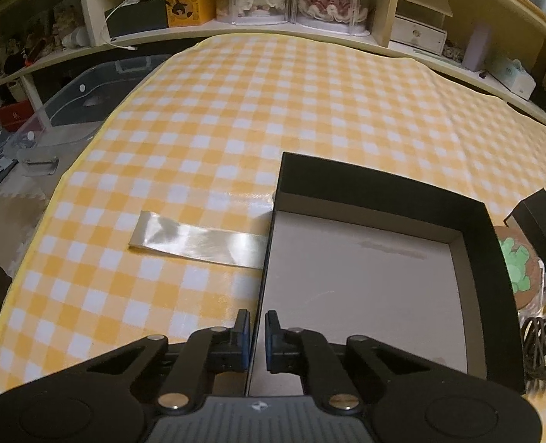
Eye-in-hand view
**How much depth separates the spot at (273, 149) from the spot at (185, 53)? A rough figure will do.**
Around 152mm

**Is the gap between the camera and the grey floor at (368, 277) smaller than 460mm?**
Yep

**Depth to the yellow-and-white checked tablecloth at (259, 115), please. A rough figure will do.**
Around 346mm

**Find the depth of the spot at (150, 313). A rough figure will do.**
Around 196mm

